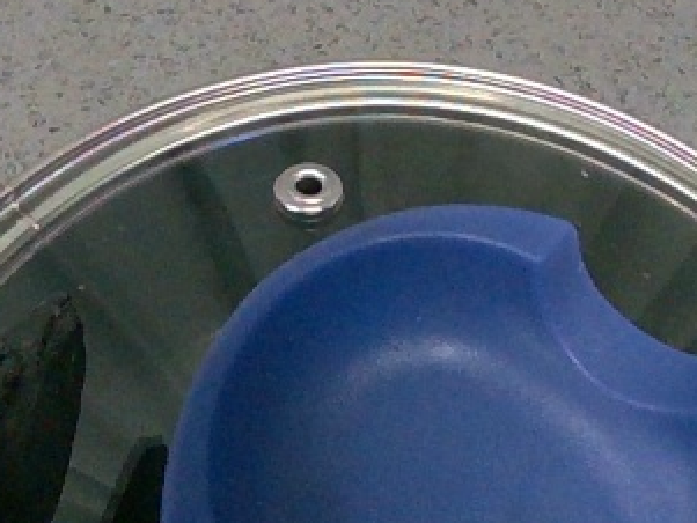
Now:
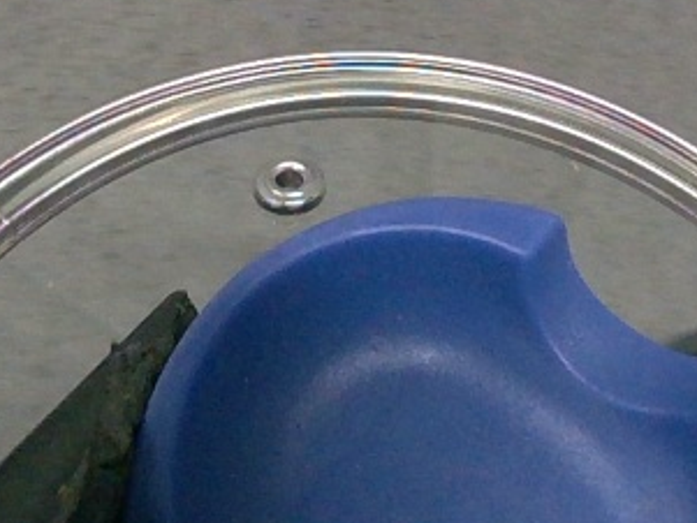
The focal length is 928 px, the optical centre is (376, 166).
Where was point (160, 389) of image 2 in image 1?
on the gripper
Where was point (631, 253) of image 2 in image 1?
[289, 49]
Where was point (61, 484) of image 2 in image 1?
on the gripper
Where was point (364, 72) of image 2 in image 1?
moved
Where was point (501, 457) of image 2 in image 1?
moved
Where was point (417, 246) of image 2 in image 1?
moved
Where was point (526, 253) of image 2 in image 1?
moved
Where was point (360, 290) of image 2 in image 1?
moved
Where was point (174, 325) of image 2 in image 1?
on the gripper
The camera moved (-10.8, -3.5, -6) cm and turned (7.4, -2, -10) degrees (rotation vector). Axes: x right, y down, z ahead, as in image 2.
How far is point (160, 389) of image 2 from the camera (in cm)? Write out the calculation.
Same point in image 1: it moves with the camera, so can't triangulate
Depth ≈ 8.1 cm
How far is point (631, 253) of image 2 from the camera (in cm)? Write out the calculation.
Same point in image 1: (289, 49)
Lens distortion: small
Without the rotation = (289, 49) rotated by (-7.4, 2, 10) degrees = (333, 159)
Shift in x = 333 - 631 = -298 px
Pixels from centre = 333 - 376 = -43 px
Depth = (focal length * move right - pixels from centre * move ahead) / shift = (928 * (-10.8) - (-43) * (-6)) / (-298) = (-10022.4 - 258) / (-298) = -10280.4 / (-298) = 34.5 cm
